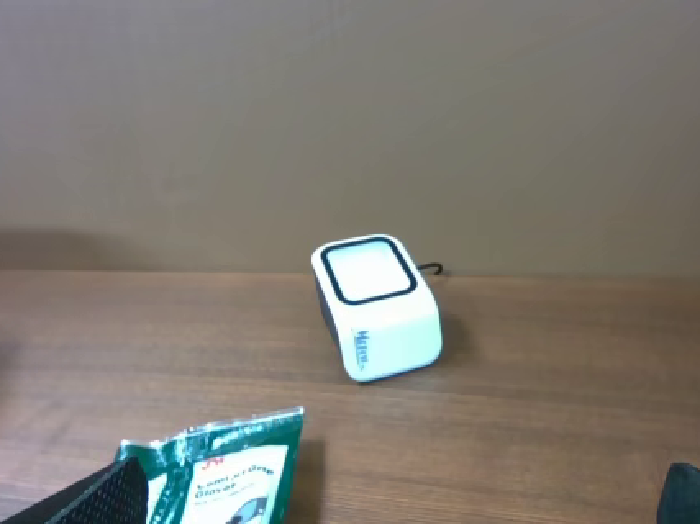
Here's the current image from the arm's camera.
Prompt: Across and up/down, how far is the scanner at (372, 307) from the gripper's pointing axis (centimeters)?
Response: Left: 2.7 cm / down: 12.4 cm

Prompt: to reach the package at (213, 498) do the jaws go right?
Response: No

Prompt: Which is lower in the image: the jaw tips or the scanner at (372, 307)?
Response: The jaw tips

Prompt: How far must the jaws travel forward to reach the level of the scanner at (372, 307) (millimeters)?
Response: 328 mm

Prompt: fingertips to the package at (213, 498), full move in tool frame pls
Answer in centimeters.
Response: Left: 11.3 cm / down: 17.0 cm / forward: 16.2 cm

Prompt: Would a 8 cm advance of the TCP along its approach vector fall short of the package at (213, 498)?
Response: Yes

